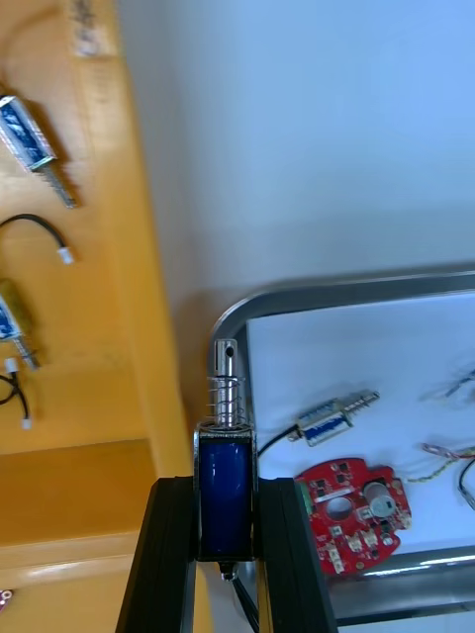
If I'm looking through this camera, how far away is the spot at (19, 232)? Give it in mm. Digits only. 203
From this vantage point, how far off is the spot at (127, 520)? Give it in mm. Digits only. 194
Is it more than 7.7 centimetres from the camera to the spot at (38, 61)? yep
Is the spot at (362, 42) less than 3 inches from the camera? nope
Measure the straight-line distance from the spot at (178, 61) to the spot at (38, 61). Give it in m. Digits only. 0.065
